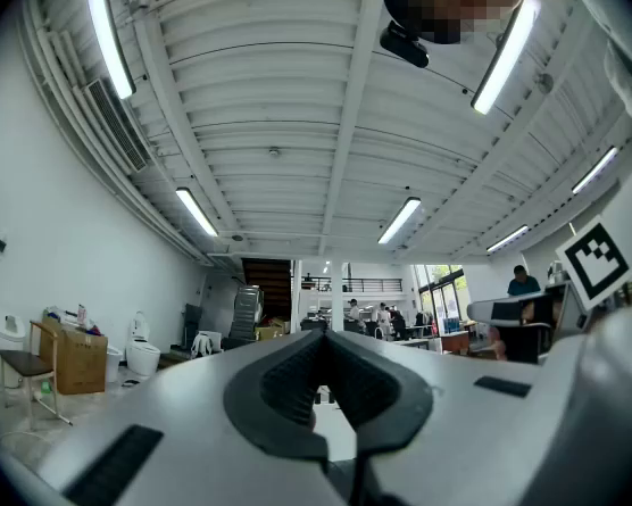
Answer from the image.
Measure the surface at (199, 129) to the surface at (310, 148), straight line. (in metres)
About 1.27m
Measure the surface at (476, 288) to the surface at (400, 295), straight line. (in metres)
About 2.85m
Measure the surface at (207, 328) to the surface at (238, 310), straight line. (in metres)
About 1.92m
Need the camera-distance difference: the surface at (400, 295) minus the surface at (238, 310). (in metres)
About 2.81m
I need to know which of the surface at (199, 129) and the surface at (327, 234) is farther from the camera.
The surface at (327, 234)
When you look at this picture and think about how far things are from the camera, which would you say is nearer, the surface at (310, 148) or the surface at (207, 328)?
The surface at (310, 148)
